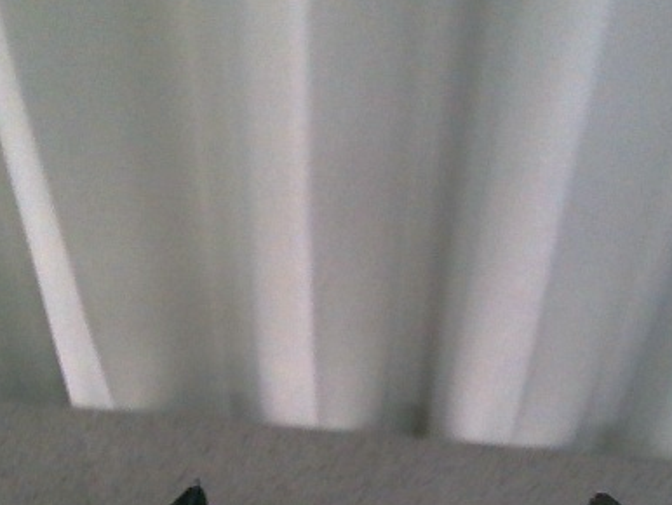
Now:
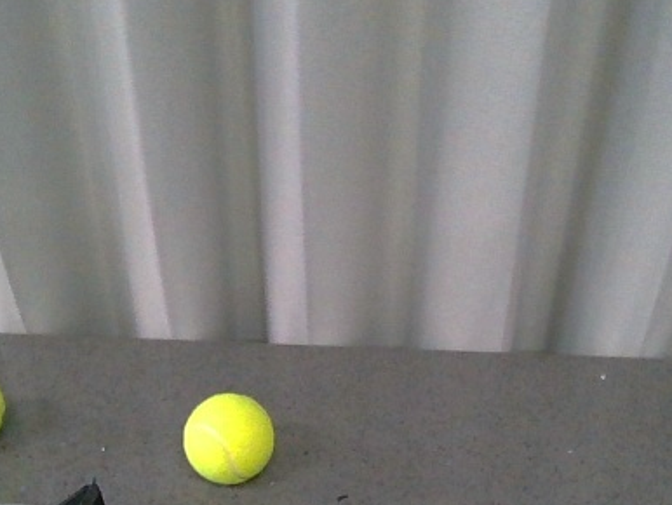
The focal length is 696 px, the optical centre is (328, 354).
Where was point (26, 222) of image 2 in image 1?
[122, 275]
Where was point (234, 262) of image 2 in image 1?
[413, 331]
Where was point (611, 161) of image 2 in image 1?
out of view
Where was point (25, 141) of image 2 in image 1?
[124, 163]
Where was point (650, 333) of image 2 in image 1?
out of view
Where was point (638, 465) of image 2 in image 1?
out of view
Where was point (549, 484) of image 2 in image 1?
out of view
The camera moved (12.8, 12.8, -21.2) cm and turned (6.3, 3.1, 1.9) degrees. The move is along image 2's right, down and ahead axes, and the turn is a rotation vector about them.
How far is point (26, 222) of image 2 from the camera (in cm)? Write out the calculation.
In image 1: (122, 275)
Lens distortion: small
Without the rotation = (122, 275) rotated by (-6.3, -3.1, -1.9) degrees = (80, 359)
Disparity in y = 359 − 222 = 137 px
Pixels from centre = 359 − 354 = 5 px
Depth = (focal length × move down − pixels from centre × move ahead) ÷ disparity = (696 × 12.8 − 5 × (-21.2)) ÷ 137 = (8908.8 − (-106)) ÷ 137 = 9014.8 ÷ 137 = 65.8 cm
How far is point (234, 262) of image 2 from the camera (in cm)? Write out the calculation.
In image 1: (413, 331)
Lens distortion: small
Without the rotation = (413, 331) rotated by (-6.3, -3.1, -1.9) degrees = (376, 405)
Disparity in y = 405 − 262 = 143 px
Pixels from centre = 405 − 354 = 51 px
Depth = (focal length × move down − pixels from centre × move ahead) ÷ disparity = (696 × 12.8 − 51 × (-21.2)) ÷ 143 = (8908.8 − (-1081.2)) ÷ 143 = 9990 ÷ 143 = 69.9 cm
